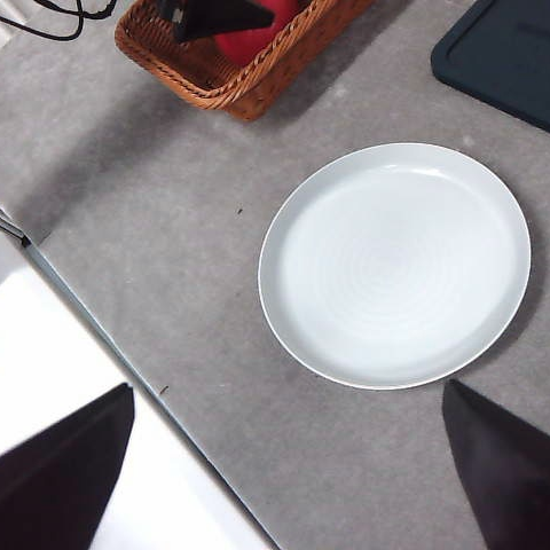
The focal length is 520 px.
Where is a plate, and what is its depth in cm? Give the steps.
Location: (395, 258)
Endpoints: (259, 266), (529, 266)
Size in the image = 529 − 259 = 270 px
Real size ≈ 18.4 cm
Depth = focal length × real size / size in the image = 520 × 18.4 / 270 = 35.4 cm
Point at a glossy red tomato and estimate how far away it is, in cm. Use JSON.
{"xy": [240, 46], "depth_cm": 45.4}
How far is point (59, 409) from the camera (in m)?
0.423
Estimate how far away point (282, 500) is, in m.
0.334
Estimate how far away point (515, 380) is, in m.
0.313
